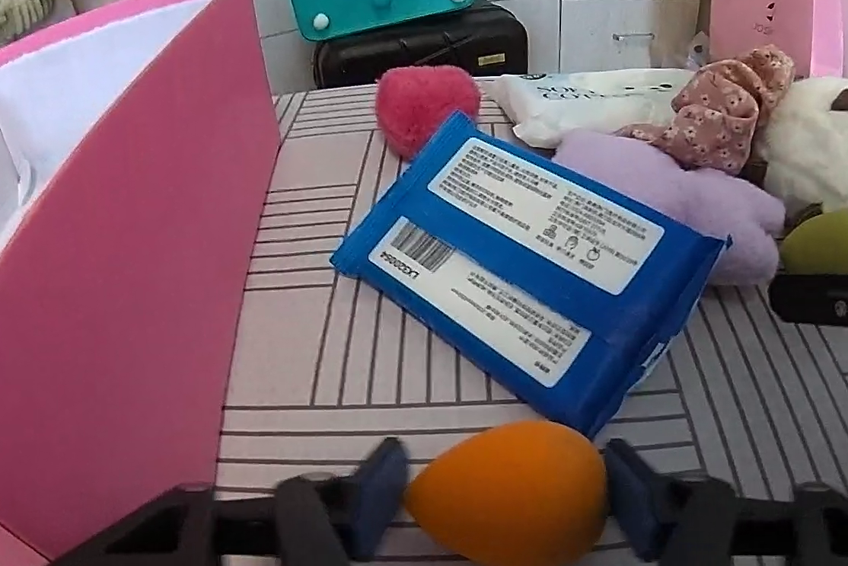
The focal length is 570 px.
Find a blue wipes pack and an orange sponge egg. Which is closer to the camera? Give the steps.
Blue wipes pack: pixel (526, 267), depth ≈ 19.7 cm
Orange sponge egg: pixel (511, 503), depth ≈ 12.4 cm
Comparison: 12.4 < 19.7
Closer: orange sponge egg
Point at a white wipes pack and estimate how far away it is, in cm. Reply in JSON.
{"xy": [588, 100], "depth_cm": 27.9}
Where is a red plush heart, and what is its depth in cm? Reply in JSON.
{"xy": [424, 103], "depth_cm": 27.4}
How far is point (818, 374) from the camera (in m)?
0.192
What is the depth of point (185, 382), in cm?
15.3
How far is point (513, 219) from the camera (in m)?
0.207
